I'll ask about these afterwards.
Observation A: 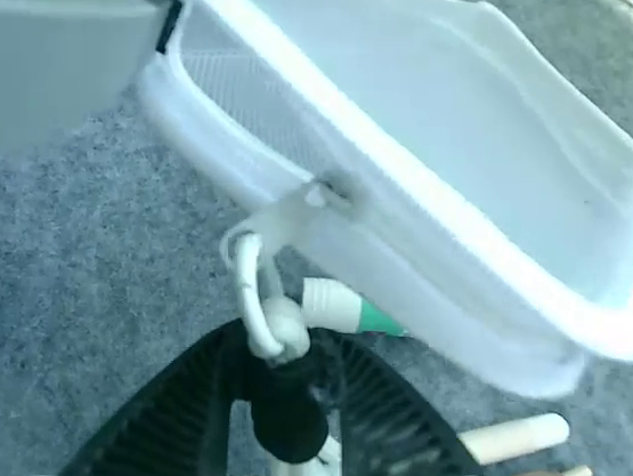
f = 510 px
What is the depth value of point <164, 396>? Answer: about 0.096 m
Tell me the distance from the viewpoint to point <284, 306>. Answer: about 0.108 m
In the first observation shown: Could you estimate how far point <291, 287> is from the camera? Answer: about 0.204 m
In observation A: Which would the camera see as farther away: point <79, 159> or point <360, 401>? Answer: point <79, 159>
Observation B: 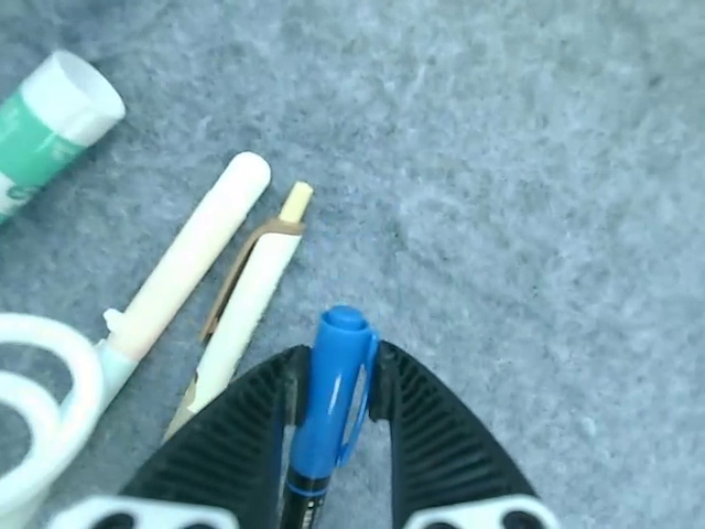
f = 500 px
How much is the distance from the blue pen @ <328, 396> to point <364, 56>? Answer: about 0.087 m
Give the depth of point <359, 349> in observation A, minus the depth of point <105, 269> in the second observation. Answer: -0.034 m
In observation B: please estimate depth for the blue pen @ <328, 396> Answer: about 0.121 m
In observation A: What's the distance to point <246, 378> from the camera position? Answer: about 0.114 m
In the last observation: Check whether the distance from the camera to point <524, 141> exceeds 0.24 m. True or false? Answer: false
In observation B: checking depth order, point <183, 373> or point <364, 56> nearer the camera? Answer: point <364, 56>
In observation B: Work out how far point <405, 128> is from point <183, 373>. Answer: about 0.102 m
